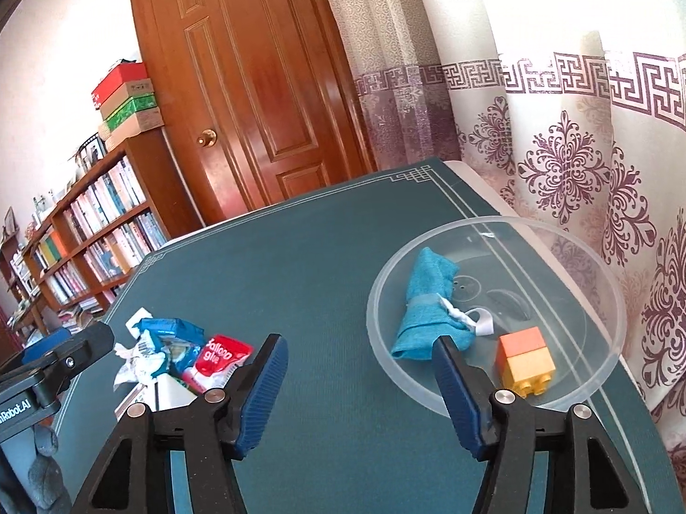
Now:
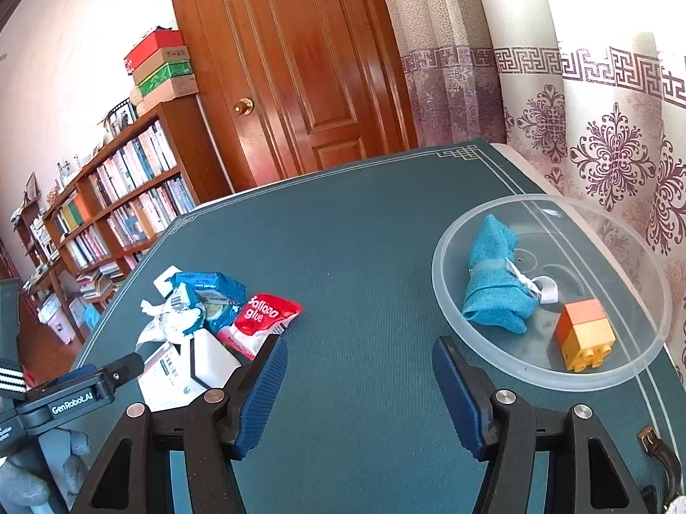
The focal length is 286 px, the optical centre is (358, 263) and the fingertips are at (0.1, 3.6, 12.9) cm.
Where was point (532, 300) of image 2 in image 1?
[467, 333]
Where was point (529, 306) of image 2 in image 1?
[464, 340]
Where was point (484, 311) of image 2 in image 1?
[412, 350]
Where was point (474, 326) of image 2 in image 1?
[403, 365]
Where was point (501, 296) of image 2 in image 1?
[429, 334]
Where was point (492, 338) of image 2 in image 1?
[426, 374]
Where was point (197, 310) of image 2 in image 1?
[162, 353]
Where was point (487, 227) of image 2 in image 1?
[422, 261]
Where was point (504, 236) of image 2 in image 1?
[440, 269]
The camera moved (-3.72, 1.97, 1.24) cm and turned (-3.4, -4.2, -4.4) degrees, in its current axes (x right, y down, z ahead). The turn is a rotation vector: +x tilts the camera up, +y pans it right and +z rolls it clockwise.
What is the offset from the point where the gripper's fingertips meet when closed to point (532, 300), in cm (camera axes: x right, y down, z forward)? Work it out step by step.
Match in image 1: (467, 333)
Lens distortion: too large to triangulate
Depth ≈ 17.9 cm
Right of the camera ≈ 12.7 cm
Down from the camera ≈ 2.7 cm
Offset = (right, down, depth) − fingertips = (12.7, 2.7, 17.9) − (0.1, 3.6, 12.9) = (12.6, -0.9, 5.0) cm
Between the fingers? no
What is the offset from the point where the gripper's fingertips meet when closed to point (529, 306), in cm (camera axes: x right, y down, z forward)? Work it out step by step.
Match in image 1: (464, 340)
Lens distortion: too large to triangulate
Depth ≈ 17.8 cm
Right of the camera ≈ 12.4 cm
Down from the camera ≈ 3.1 cm
Offset = (right, down, depth) − fingertips = (12.4, 3.1, 17.8) − (0.1, 3.6, 12.9) = (12.3, -0.5, 4.9) cm
Between the fingers? no
